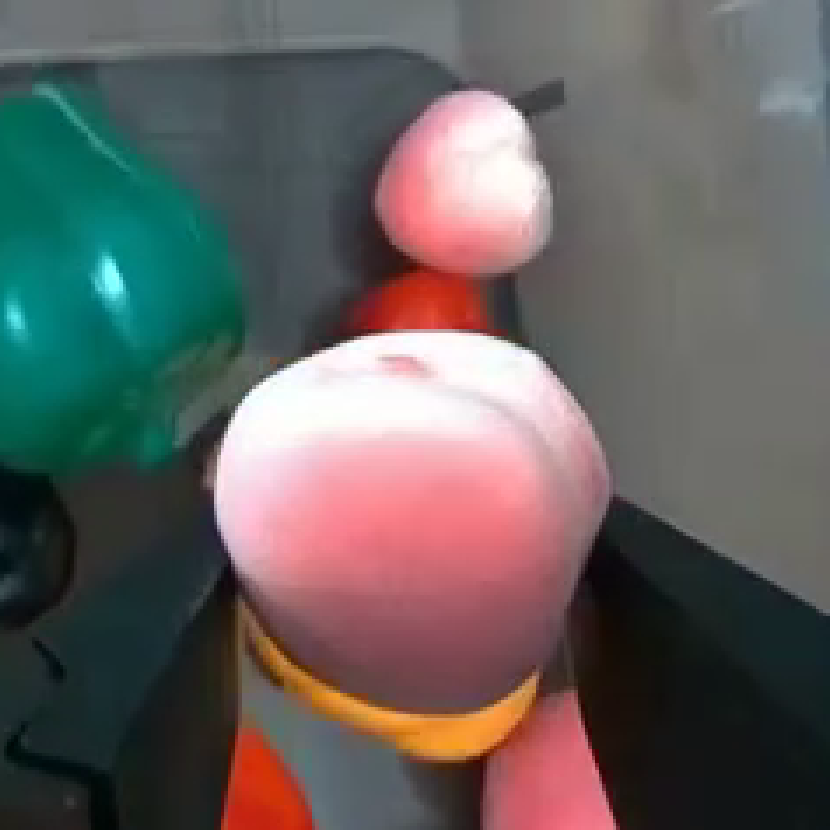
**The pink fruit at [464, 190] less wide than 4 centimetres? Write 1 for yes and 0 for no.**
1

